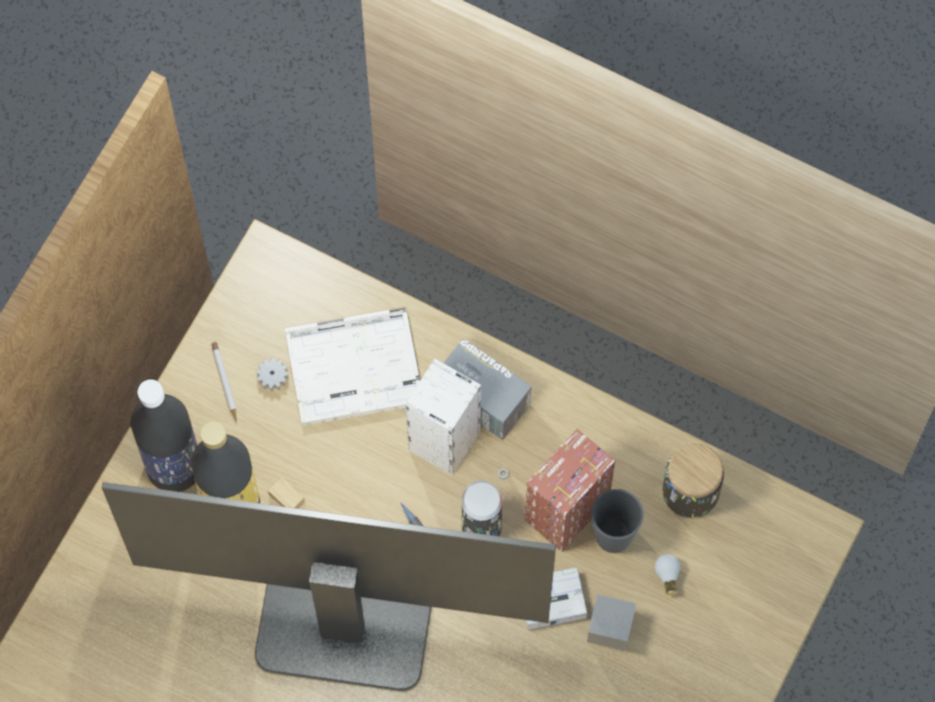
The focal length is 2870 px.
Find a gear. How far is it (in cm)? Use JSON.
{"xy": [272, 375], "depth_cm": 388.0}
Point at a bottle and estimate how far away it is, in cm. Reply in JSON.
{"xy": [224, 466], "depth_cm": 361.8}
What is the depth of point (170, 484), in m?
3.809
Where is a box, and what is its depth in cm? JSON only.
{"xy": [568, 489], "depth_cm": 366.5}
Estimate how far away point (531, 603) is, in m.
3.557
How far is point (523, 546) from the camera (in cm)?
332.7
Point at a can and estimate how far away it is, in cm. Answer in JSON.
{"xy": [482, 509], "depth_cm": 369.3}
